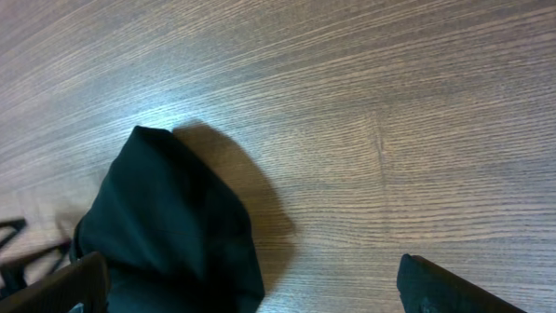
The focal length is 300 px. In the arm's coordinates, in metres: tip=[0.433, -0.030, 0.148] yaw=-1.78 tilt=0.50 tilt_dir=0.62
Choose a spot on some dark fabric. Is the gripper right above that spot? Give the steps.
Dark fabric: at (164, 224)
Going straight down, the gripper lands at: (335, 184)
Error right in the image ≈ -0.131 m
Error up in the image ≈ -0.036 m
Image right, in the arm's axes = (cos(yaw), sin(yaw)) = (cos(-1.78), sin(-1.78)) = (-0.208, -0.978)
Image up, in the arm's axes = (-sin(yaw), cos(yaw)) = (0.978, -0.208)
Move = error right × image right + error up × image up = -0.131 × (-0.208, -0.978) + (-0.036) × (0.978, -0.208) = (-0.008, 0.136) m
New position = tip + move = (0.433, -0.030) + (-0.008, 0.136) = (0.425, 0.106) m
Distance to move = √((-0.008)² + 0.136²) = 0.136 m
Lined up (within 0.02 m)? 0.136 ≥ 0.02, so no
